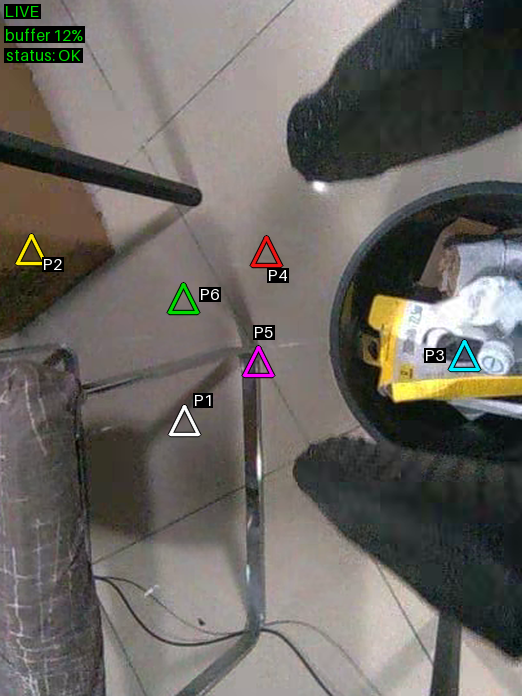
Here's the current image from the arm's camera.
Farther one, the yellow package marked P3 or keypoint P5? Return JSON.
{"result": "keypoint P5"}
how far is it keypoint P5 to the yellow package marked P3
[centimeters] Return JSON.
{"result_cm": 36.8}
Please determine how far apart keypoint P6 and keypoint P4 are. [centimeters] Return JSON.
{"result_cm": 15.3}
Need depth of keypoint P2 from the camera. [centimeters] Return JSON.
{"result_cm": 75.1}
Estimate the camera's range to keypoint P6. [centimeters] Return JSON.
{"result_cm": 81.3}
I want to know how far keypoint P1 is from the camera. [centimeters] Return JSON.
{"result_cm": 83.7}
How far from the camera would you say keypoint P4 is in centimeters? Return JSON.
{"result_cm": 75.1}
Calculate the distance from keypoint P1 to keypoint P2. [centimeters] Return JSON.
{"result_cm": 33.7}
